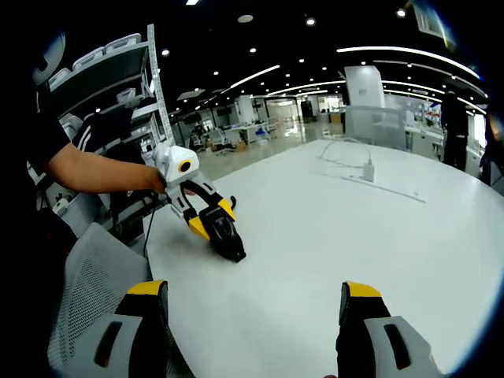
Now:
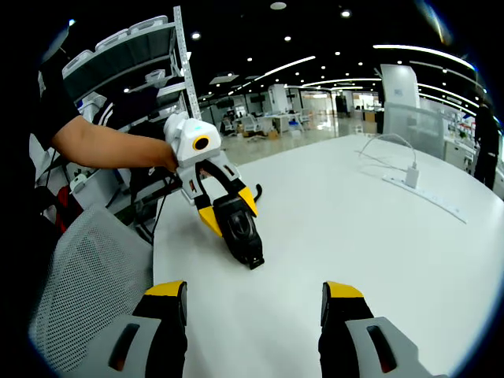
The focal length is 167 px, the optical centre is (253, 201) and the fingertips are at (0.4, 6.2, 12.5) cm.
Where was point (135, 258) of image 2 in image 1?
[135, 269]
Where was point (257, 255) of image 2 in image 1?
[240, 251]
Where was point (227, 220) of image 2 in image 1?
[212, 226]
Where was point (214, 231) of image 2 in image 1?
[202, 236]
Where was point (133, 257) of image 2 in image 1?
[133, 268]
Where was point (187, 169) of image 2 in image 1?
[174, 188]
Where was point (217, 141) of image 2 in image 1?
[197, 163]
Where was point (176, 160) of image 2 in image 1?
[164, 181]
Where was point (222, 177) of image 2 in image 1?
[203, 193]
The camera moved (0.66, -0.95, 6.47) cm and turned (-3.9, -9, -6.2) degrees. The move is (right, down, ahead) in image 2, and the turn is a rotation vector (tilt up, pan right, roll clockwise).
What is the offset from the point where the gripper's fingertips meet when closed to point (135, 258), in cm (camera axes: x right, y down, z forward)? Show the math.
Same point in image 1: (135, 269)
Lens distortion: too large to triangulate
Depth ≈ 24.4 cm
Right of the camera ≈ -22.3 cm
Down from the camera ≈ 10.8 cm
From the fingertips = (right, down, depth) − fingertips = (-22.3, 10.8, 24.4) − (0.4, 6.2, 12.5) = (-22.7, 4.6, 11.9) cm
Would the fingertips close on that exact spot? no
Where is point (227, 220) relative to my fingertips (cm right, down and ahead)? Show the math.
Same point in image 1: (212, 226)
Lens distortion: small
Without the rotation = (212, 226) rotated by (3.9, 9, 6.2) degrees = (237, 211)
Parallax in x = 237 − 227 = 10 px
Pixels from centre = 237 − 253 = -16 px
Depth = (focal length × move right − pixels from centre × move ahead) / parallax = (167 × 0.66 − (-16) × 6.47) / 10 = (110.22 − (-103.52)) / 10 = 213.74 / 10 = 21.4 cm
Right of the camera ≈ -3.5 cm
Down from the camera ≈ 2.5 cm
From the fingertips = (right, down, depth) − fingertips = (-3.5, 2.5, 21.4) − (0.4, 6.2, 12.5) = (-3.9, -3.7, 8.9) cm
Would the fingertips close on that exact spot? no
